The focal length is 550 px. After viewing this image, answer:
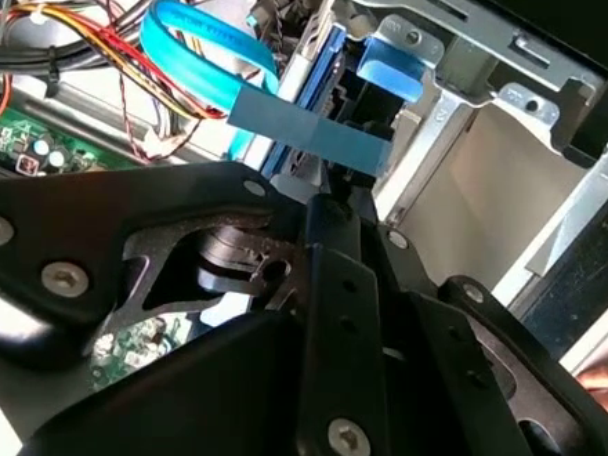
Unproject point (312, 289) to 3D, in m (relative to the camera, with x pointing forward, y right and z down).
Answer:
(0.089, 0.001, 0.010)

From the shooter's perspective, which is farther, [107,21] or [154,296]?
[107,21]

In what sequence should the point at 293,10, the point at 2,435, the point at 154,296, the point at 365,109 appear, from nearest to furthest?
the point at 2,435 → the point at 154,296 → the point at 365,109 → the point at 293,10

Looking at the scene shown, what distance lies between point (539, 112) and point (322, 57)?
5.9cm

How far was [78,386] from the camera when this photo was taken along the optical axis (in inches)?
2.86

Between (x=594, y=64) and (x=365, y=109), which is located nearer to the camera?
(x=594, y=64)

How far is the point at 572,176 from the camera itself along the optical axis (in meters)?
0.14

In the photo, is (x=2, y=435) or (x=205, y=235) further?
(x=205, y=235)

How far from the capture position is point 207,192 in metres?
0.10

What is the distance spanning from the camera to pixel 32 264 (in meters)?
0.07

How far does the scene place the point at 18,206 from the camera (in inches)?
3.12

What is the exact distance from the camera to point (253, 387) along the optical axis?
0.245 ft

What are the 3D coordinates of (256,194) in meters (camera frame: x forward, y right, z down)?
(0.114, -0.010, -0.007)

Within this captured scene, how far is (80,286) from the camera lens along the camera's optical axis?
0.07 meters

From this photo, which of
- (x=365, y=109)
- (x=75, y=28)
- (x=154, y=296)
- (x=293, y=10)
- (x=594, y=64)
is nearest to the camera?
(x=154, y=296)

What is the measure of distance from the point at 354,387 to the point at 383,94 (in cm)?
9.2

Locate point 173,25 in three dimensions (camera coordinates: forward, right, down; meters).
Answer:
(0.164, -0.040, -0.062)

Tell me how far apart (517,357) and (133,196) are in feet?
0.26

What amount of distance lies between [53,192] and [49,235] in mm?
11

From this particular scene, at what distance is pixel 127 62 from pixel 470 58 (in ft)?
0.46

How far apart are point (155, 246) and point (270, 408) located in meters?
0.04

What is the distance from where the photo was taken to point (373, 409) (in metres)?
0.07

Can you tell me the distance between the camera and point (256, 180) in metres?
0.12
